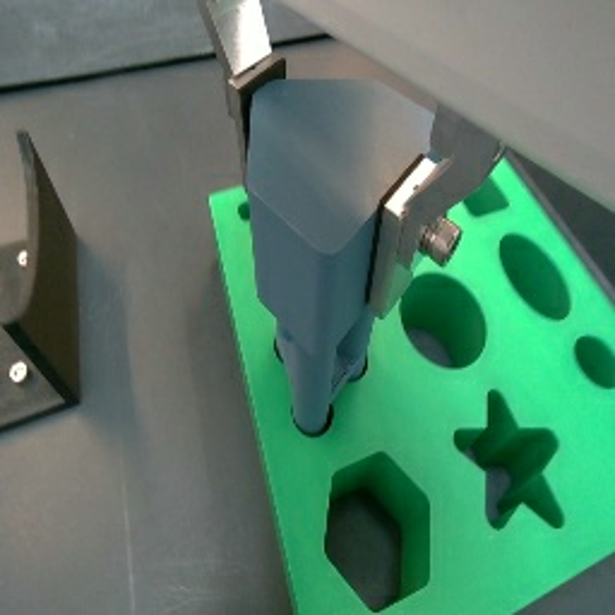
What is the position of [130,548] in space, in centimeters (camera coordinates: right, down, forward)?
(-9.4, 10.0, 20.5)

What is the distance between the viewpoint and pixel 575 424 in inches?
7.75

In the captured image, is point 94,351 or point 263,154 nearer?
point 263,154

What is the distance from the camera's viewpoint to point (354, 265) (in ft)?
0.390

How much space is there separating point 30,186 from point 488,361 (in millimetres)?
292

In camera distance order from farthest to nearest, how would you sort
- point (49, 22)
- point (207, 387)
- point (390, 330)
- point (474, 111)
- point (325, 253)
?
point (49, 22) → point (207, 387) → point (390, 330) → point (325, 253) → point (474, 111)

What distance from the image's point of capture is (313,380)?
15.5 cm

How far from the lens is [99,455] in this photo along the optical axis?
8.89 inches

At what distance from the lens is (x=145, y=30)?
1.299 ft

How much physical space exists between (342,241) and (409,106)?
57 millimetres

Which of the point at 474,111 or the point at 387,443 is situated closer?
the point at 474,111

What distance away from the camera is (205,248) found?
0.985 ft

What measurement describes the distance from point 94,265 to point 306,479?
0.701 feet

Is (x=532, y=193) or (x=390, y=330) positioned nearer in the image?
(x=390, y=330)

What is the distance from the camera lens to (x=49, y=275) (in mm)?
230

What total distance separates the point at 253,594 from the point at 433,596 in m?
0.094

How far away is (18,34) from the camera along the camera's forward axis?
372mm

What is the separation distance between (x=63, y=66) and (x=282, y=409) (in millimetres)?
380

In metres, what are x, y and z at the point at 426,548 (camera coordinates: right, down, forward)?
(0.058, 0.084, 0.172)

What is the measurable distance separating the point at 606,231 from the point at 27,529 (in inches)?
17.25

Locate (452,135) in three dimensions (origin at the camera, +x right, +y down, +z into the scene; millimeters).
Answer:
(38, -32, 93)

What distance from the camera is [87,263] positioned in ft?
0.946

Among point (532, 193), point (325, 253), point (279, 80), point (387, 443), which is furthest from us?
point (532, 193)
